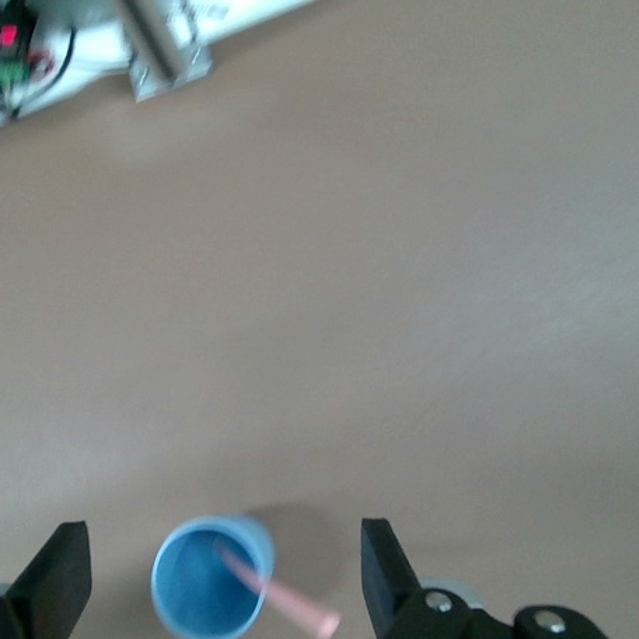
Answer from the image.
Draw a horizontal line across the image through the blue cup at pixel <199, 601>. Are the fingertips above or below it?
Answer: above
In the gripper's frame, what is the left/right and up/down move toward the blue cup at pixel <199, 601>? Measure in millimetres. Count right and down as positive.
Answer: [-33, 165]
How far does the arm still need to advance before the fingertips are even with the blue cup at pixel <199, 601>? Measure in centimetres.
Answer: 22
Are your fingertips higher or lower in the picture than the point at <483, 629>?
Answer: higher
